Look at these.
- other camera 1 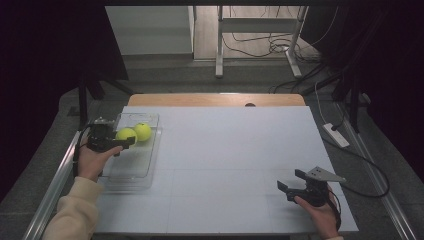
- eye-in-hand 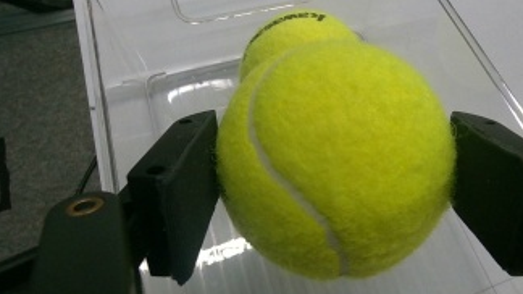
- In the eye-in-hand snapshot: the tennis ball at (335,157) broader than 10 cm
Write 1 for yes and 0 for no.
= 0
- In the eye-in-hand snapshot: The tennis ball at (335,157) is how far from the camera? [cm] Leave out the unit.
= 8.3
